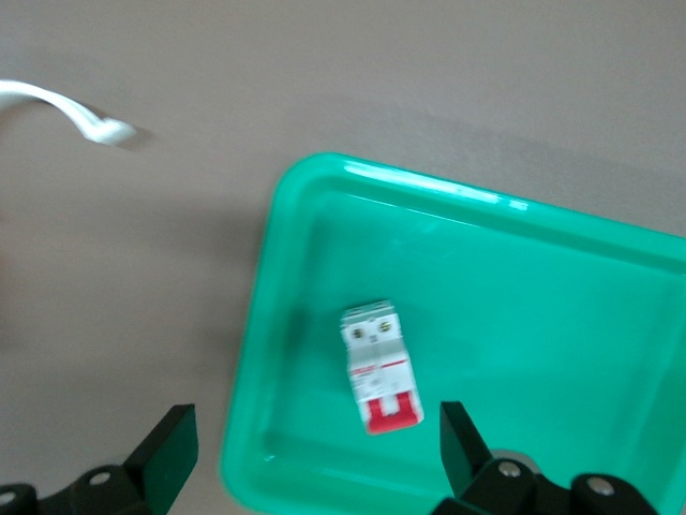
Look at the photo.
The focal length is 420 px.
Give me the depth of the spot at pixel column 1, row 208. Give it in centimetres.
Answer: It's about 29.9 centimetres away.
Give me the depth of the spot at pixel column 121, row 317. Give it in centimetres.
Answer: It's about 31.2 centimetres away.
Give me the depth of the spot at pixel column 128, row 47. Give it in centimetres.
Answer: It's about 27.6 centimetres away.
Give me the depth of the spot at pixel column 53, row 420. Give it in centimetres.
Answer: It's about 33.0 centimetres away.
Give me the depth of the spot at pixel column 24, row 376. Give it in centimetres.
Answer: It's about 32.4 centimetres away.
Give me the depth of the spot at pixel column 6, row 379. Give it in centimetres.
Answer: It's about 32.5 centimetres away.
